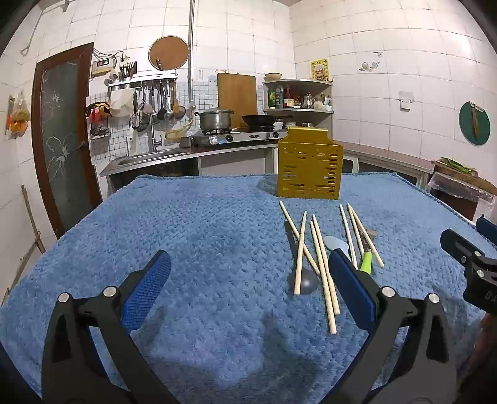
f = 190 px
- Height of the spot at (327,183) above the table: 1.5 in
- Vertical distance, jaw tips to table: 3.6 in
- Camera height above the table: 6.8 in
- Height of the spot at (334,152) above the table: 4.3 in
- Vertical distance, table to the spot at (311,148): 4.5 in
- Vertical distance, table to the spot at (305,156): 3.8 in
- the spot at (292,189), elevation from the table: 0.7 in
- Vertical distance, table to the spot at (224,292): 0.0 in
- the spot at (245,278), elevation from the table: 0.0 in
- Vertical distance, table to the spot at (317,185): 1.2 in
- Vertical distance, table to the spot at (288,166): 2.9 in
